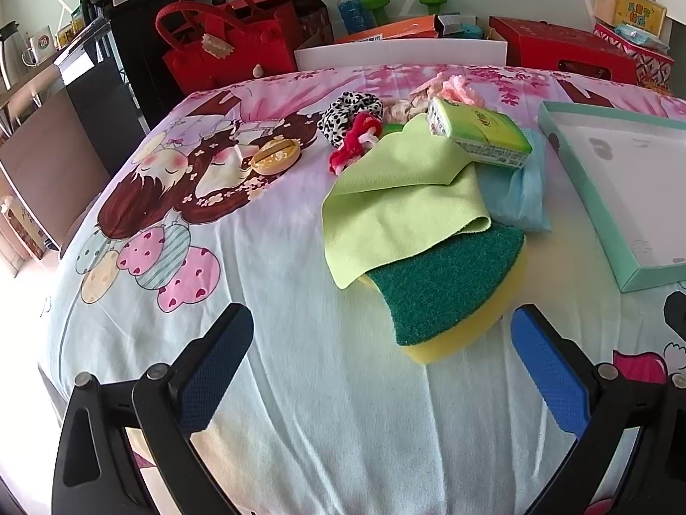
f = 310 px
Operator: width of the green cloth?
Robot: ~10.7 centimetres
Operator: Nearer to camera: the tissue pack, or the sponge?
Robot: the sponge
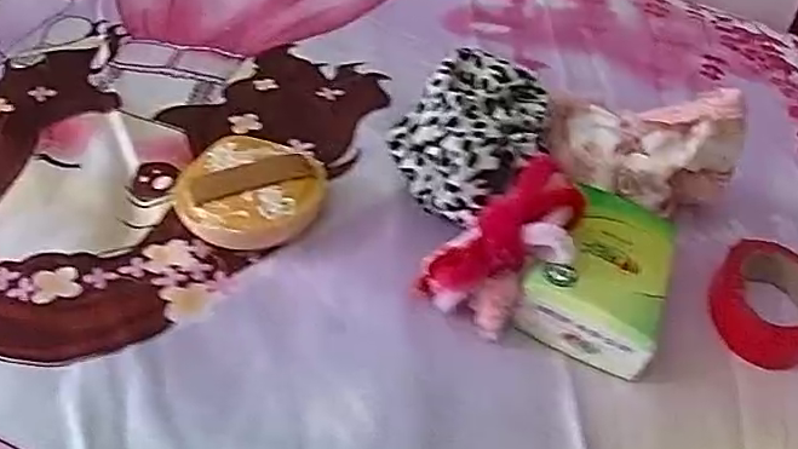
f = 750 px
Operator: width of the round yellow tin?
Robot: ~5.1 centimetres
